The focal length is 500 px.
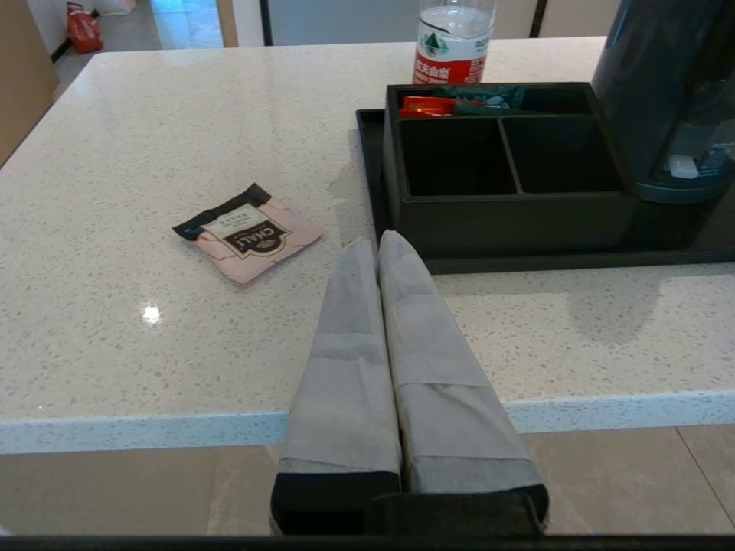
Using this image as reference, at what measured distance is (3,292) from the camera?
1.146ft

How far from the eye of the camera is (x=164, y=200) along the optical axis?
429 millimetres

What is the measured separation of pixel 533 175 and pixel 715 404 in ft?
0.618

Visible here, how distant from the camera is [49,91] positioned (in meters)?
2.241

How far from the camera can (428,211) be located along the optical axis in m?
0.306

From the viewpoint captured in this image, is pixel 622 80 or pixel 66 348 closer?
pixel 66 348

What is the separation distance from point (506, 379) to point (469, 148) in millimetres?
167

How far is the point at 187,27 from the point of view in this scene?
2899 millimetres

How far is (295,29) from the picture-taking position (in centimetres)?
167.7

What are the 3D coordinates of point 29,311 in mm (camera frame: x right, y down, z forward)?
(-242, 26, 337)

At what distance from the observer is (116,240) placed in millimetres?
390

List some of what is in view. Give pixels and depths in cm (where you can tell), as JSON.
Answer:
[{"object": "water bottle", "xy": [452, 38]}, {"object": "black kettle tray", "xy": [720, 245], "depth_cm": 38.9}, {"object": "pale-pink tea sachet", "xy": [249, 231], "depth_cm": 38.3}, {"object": "matte-black kettle", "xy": [690, 84], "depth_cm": 34.2}]

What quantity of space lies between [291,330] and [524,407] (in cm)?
15.1

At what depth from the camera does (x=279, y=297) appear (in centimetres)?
34.8

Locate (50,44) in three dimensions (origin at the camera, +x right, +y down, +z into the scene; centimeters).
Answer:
(-168.1, -122.8, 252.2)

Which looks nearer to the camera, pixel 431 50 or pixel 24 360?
pixel 24 360

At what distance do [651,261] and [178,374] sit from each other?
333 millimetres

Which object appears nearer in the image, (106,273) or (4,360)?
(4,360)
